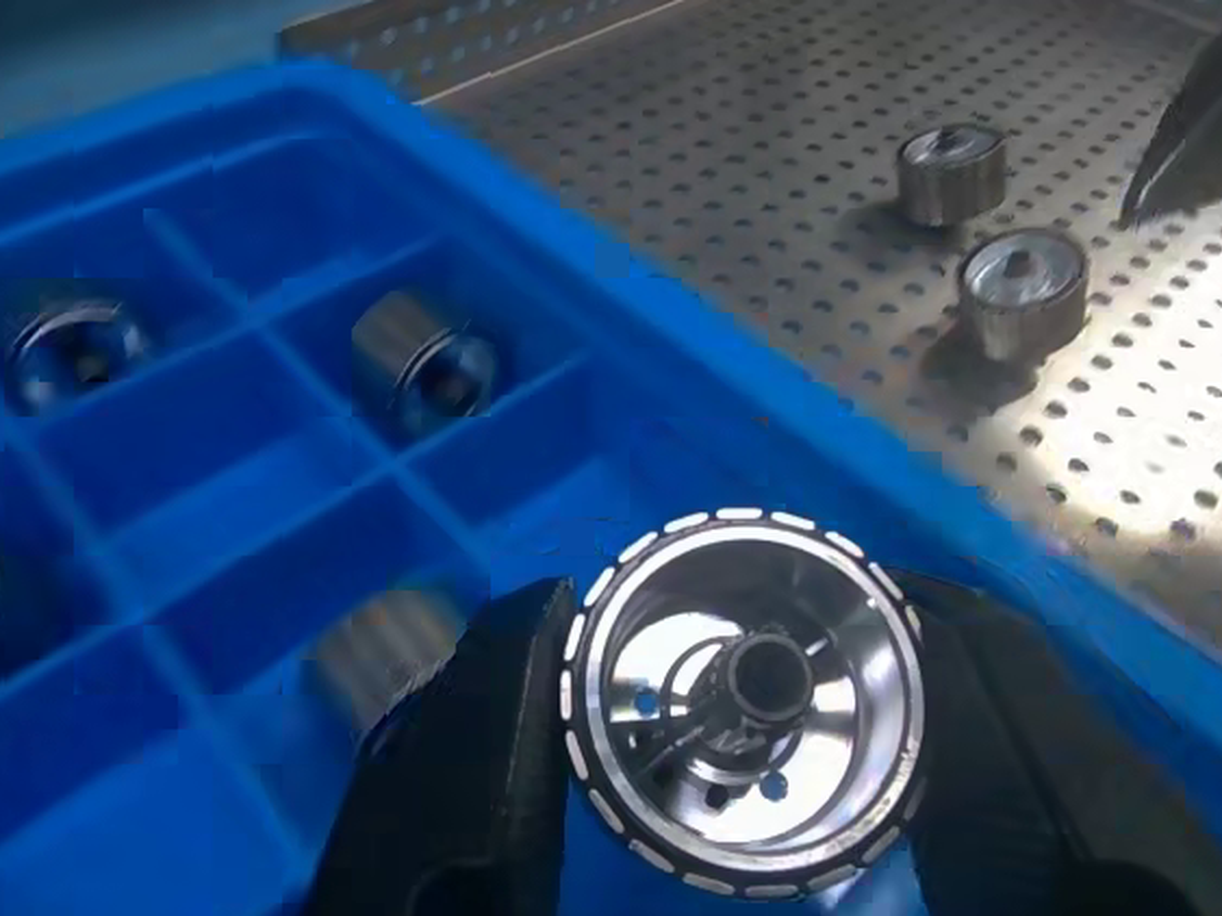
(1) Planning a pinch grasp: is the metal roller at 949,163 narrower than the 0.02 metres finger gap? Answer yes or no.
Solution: No
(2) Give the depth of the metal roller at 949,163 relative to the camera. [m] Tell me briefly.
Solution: Roughly 0.282 metres.
